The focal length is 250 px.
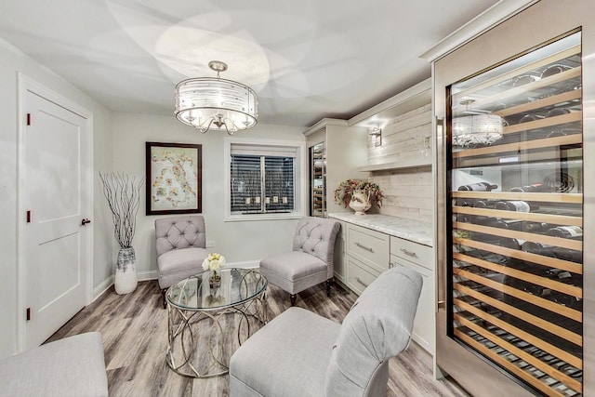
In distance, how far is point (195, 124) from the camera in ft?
7.14

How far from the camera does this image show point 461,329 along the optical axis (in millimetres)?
1591

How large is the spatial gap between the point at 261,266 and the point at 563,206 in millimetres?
2538

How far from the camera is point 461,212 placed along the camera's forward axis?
5.11ft

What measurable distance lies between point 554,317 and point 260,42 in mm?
2252

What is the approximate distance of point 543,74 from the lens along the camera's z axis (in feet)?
3.86

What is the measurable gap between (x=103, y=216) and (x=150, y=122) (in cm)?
138

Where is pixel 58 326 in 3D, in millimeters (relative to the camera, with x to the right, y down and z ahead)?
(-2198, 1178, 2320)

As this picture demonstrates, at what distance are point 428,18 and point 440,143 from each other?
76 centimetres

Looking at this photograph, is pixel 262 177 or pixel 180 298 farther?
pixel 262 177

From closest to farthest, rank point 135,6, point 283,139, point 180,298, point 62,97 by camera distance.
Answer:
1. point 135,6
2. point 180,298
3. point 62,97
4. point 283,139

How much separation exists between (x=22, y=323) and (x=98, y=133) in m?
2.06

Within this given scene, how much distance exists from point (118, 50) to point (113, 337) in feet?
7.65

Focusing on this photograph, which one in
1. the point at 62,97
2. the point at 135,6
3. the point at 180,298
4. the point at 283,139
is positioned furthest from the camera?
the point at 283,139

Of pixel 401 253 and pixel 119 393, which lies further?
pixel 401 253

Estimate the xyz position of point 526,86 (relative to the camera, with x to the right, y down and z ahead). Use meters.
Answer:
(1.12, -0.55, 1.24)

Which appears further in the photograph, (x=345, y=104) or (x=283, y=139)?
(x=283, y=139)

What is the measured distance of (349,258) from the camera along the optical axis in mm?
3068

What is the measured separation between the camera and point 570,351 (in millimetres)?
1078

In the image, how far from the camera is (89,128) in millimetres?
2814

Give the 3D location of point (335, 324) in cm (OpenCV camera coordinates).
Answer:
(23, 78, 156)

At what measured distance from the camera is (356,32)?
5.46 feet

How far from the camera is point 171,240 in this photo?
3.23 metres
